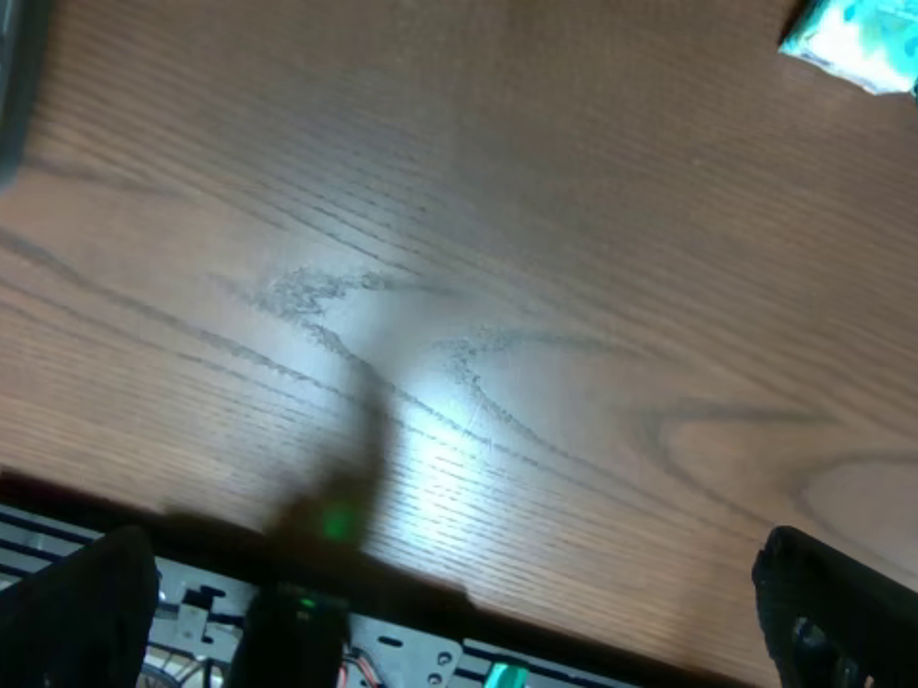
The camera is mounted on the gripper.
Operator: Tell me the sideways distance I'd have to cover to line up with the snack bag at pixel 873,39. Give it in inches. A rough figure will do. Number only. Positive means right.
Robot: 7
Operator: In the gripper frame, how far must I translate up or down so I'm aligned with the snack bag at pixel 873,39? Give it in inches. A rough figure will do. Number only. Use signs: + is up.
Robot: 3
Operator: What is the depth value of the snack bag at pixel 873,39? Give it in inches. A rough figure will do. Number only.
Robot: 10
